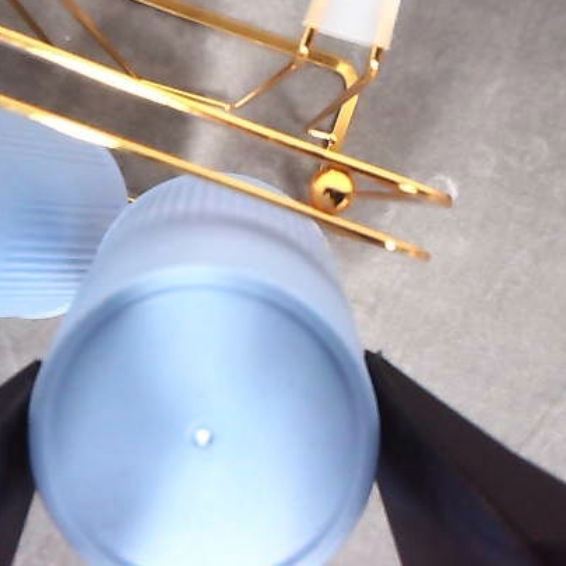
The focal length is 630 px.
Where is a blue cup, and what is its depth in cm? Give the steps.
Pixel: (206, 412)
Edges: (42, 371), (365, 371)
Apparent size = 365 − 42 = 323 px
Actual size ≈ 4.9 cm
Distance from the camera = focal length × actual size / apparent size = 630 × 4.9 / 323 = 9.6 cm
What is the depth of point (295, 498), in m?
0.097
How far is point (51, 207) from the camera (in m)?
0.197
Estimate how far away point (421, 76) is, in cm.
27.8
